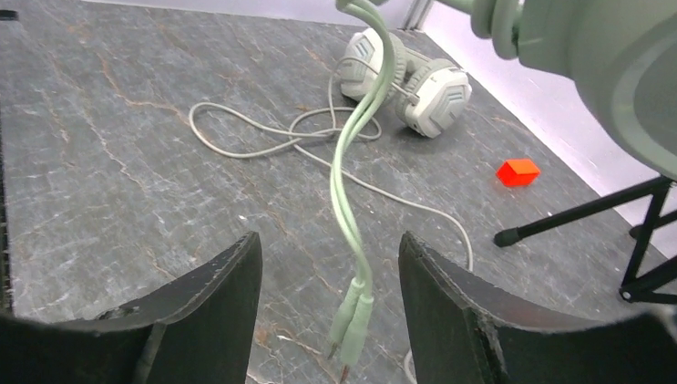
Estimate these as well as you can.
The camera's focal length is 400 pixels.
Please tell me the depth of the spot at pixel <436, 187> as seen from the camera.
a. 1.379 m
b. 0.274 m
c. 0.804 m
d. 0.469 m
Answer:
d
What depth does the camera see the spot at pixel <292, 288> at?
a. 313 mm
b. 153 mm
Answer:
a
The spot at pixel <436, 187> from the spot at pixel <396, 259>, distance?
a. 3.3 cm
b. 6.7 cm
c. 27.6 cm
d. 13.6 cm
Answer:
d
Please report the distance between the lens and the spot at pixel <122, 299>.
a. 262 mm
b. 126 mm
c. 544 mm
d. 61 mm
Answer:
a
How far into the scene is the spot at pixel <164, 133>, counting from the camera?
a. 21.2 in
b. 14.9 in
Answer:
b
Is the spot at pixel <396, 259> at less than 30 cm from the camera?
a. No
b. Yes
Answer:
a
